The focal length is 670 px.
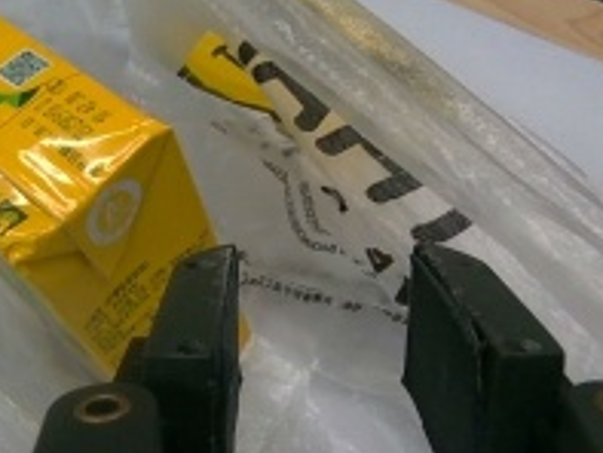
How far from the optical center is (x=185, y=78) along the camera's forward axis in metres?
0.252

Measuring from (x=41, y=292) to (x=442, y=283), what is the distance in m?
0.077

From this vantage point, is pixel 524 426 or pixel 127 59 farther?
pixel 127 59

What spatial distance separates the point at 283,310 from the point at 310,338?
1.4cm

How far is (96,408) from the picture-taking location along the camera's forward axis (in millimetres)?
69

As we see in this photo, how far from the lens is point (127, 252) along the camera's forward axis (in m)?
0.139

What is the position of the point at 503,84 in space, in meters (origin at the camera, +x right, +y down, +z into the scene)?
(0.081, -0.057, 0.276)

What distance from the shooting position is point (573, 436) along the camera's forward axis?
66mm

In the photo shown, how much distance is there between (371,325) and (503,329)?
5.57 inches

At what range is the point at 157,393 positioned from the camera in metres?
0.073

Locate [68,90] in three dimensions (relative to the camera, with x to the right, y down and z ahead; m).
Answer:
(-0.047, -0.028, 0.137)

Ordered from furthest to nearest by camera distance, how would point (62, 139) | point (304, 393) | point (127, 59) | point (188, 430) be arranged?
point (127, 59) > point (304, 393) > point (62, 139) > point (188, 430)

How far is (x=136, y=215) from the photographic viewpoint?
0.136m

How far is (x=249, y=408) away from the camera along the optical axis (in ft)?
0.670

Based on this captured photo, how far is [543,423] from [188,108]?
192mm

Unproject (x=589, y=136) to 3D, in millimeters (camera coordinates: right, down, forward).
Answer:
(108, -34, 256)

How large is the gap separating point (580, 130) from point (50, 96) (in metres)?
0.199

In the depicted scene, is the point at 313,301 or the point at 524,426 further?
the point at 313,301

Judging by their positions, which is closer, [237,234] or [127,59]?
[237,234]

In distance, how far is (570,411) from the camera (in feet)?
0.224

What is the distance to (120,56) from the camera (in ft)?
0.877

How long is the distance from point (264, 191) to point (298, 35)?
6.8 cm

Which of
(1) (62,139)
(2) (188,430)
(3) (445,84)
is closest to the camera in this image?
(2) (188,430)
